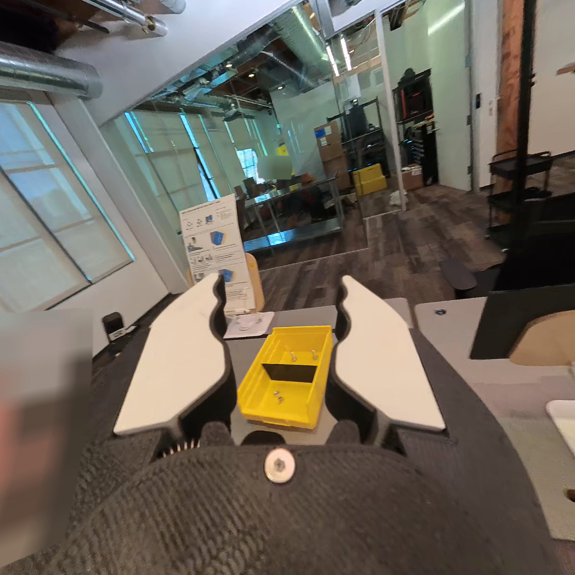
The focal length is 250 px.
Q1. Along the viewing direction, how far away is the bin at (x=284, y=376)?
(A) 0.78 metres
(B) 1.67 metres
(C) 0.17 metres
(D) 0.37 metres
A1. A

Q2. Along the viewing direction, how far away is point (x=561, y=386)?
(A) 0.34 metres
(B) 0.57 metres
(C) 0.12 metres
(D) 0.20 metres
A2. B

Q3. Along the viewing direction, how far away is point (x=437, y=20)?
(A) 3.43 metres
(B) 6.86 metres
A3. A

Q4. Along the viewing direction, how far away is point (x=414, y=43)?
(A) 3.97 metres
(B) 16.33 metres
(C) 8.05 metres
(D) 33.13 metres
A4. A

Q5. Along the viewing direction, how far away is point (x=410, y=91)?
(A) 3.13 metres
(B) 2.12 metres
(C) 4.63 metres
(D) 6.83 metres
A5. C

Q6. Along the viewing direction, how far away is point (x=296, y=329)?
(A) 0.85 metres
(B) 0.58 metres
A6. A

